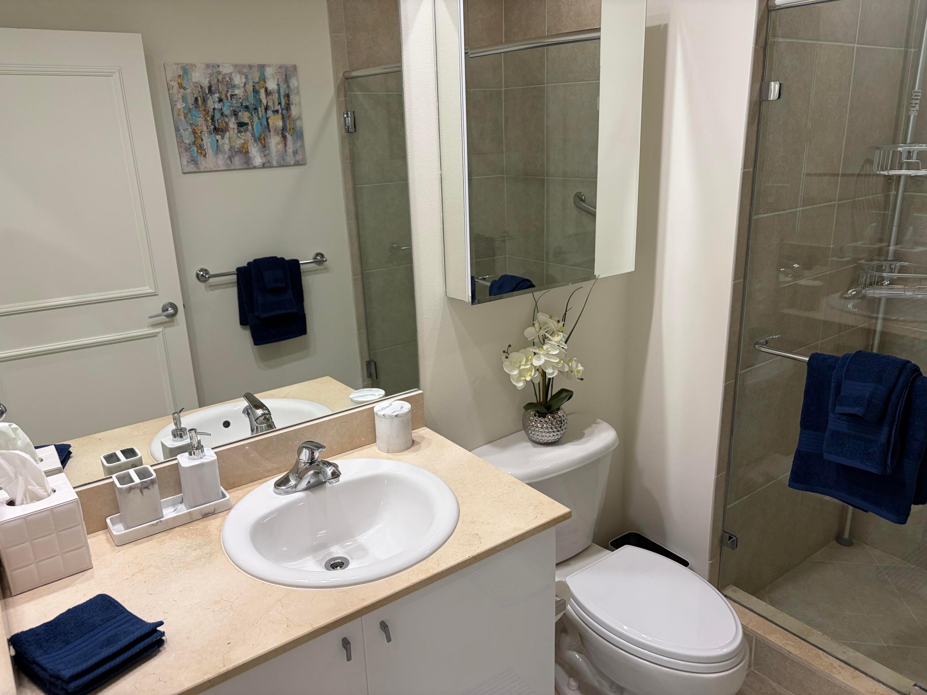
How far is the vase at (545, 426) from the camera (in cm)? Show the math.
Endpoints: (522, 425), (567, 425)
Physical size ≈ 13.0 cm
Size in the image = 567 - 522 = 45 px
Focal length ≈ 700 px
Depth = focal length · physical size / size in the image = 700 · 13.0 / 45 = 202.2 cm
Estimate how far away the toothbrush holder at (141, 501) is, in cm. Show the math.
Endpoints: (132, 468), (144, 524)
Physical size ≈ 11.5 cm
Size in the image = √((144 - 132)² + (524 - 468)²) = 57 px
Depth = focal length · physical size / size in the image = 700 · 11.5 / 57 = 141.2 cm
